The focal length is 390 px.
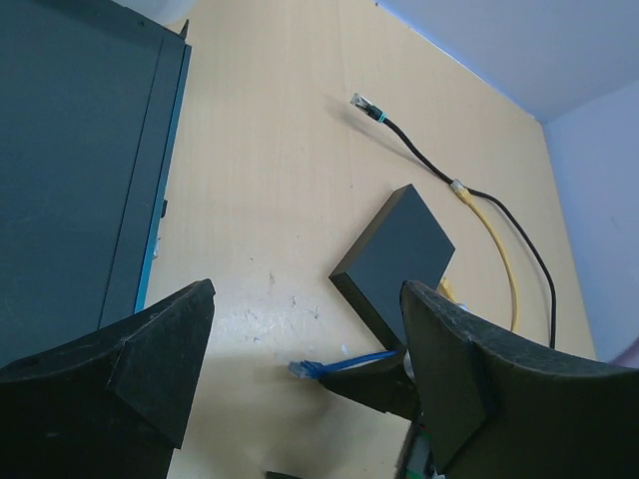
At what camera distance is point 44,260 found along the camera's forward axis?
0.19 meters

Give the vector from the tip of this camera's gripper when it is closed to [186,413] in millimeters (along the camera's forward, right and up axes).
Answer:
(-30, -36, -36)

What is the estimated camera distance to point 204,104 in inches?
12.74

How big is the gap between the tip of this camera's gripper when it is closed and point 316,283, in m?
0.20

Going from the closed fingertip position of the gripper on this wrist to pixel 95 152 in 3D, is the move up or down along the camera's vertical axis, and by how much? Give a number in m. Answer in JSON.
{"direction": "up", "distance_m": 0.069}

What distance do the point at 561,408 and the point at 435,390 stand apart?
0.06 metres

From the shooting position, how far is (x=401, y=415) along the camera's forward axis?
0.30 meters

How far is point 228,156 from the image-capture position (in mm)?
326

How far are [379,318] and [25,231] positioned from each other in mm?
271

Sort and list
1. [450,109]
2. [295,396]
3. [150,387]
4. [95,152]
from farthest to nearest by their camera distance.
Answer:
[450,109]
[295,396]
[95,152]
[150,387]

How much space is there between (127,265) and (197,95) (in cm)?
17.1

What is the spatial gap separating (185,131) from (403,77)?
34.8 cm

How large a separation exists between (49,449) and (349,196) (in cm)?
36.3

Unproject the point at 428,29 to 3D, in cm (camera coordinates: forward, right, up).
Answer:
(60.4, 16.6, 33.7)

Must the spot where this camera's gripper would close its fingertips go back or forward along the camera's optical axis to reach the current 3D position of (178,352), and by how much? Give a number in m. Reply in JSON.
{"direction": "back", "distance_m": 0.036}

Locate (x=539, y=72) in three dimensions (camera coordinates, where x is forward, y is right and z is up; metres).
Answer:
(0.712, 0.400, 0.319)

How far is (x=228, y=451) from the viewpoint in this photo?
26.7 centimetres

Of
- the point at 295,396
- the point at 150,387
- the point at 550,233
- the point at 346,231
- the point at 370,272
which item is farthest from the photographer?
the point at 550,233

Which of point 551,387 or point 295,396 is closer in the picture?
point 551,387

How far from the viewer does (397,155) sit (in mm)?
479

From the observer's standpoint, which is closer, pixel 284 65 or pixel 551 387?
pixel 551 387

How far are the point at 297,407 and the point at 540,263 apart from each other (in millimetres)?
524

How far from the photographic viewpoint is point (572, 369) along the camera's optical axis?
0.06m

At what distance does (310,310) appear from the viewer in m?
0.34

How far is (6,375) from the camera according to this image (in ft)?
0.20

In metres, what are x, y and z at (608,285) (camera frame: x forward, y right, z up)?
(0.741, 0.549, -0.078)

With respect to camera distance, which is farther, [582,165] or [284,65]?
[582,165]
